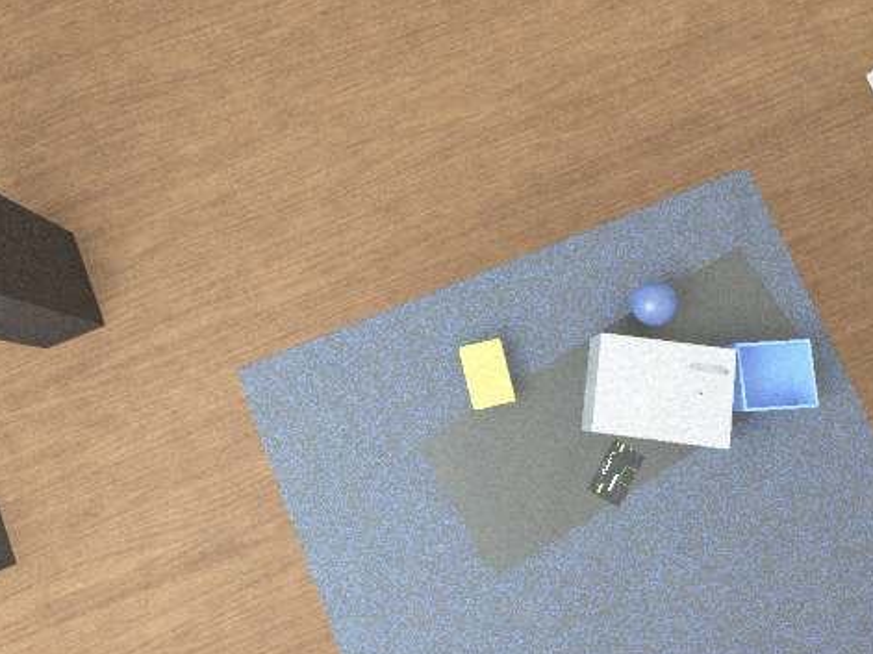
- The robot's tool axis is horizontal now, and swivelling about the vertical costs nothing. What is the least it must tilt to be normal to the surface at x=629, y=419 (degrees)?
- 90°
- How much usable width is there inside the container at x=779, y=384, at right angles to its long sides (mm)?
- 90 millimetres
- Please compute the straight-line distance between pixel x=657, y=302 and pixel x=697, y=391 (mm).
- 139 millimetres
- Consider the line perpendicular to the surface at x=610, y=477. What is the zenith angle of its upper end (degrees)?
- 0°
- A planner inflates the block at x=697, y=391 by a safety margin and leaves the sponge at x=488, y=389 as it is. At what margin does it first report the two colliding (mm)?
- 108 millimetres
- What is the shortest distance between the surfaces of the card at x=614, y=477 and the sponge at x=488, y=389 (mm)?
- 161 millimetres
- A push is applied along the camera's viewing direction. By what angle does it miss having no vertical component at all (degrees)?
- 83°
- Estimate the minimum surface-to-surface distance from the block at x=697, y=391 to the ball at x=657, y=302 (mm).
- 26 millimetres
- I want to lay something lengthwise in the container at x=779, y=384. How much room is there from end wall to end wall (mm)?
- 100 millimetres
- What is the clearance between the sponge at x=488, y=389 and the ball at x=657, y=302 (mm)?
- 206 millimetres
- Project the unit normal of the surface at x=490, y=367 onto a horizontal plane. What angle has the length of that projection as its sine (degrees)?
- 0°
